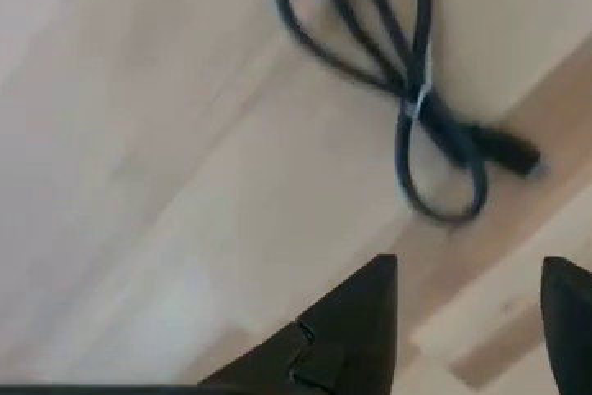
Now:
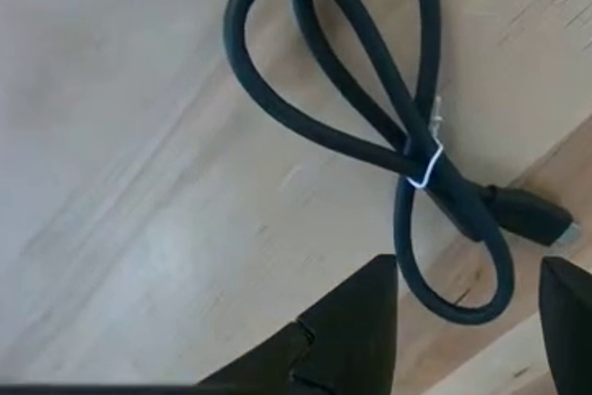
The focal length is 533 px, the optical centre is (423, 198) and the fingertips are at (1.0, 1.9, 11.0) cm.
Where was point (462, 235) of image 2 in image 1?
[453, 167]
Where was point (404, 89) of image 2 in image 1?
[404, 35]
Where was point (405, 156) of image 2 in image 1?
[405, 95]
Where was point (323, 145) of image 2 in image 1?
[344, 85]
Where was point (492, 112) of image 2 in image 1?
[474, 60]
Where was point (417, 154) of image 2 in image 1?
[414, 87]
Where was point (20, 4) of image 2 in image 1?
out of view
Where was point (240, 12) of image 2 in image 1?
out of view
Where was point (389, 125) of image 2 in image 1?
[393, 66]
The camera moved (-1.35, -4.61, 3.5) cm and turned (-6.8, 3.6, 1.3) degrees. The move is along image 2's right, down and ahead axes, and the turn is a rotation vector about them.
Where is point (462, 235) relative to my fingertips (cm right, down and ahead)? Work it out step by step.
Same point in image 1: (453, 167)
Lens distortion: small
Corrected for the turn = (453, 167) rotated by (6.8, -3.6, -1.3) degrees = (418, 103)
Parallax in y = 103 − 235 = -132 px
Pixels from centre = 103 − 198 = -95 px
Depth = (focal length × move down − pixels from centre × move ahead) / parallax = (533 × (-4.61) − (-95) × 3.5) / (-132) = (-2457.13 − (-332.5)) / (-132) = -2124.63 / (-132) = 16.1 cm
Right of the camera = (x − centre x) × depth / focal length = (462 − 423) × 16.1 / 533 = 1.2 cm
Down from the camera = (y − centre y) × depth / focal length = (235 − 198) × 16.1 / 533 = 1.1 cm
Offset = (right, down, depth) − fingertips = (1.2, 1.1, 16.1) − (1.0, 1.9, 11.0) = (0.2, -0.8, 5.1) cm
Between the fingers? no
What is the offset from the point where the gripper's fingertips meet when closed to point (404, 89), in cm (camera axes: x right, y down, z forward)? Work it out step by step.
Same point in image 1: (404, 35)
Lens distortion: small
Corrected for the turn = (404, 35) rotated by (6.8, -3.6, -1.3) degrees = (364, -37)
Parallax in y = -37 − 89 = -126 px
Pixels from centre = -37 − 198 = -235 px
Depth = (focal length × move down − pixels from centre × move ahead) / parallax = (533 × (-4.61) − (-235) × 3.5) / (-126) = (-2457.13 − (-822.5)) / (-126) = -1634.63 / (-126) = 13.0 cm
Right of the camera = (x − centre x) × depth / focal length = (404 − 423) × 13.0 / 533 = -0.5 cm
Down from the camera = (y − centre y) × depth / focal length = (89 − 198) × 13.0 / 533 = -2.7 cm
Offset = (right, down, depth) − fingertips = (-0.5, -2.7, 13.0) − (1.0, 1.9, 11.0) = (-1.5, -4.6, 2.0) cm
Between the fingers? no
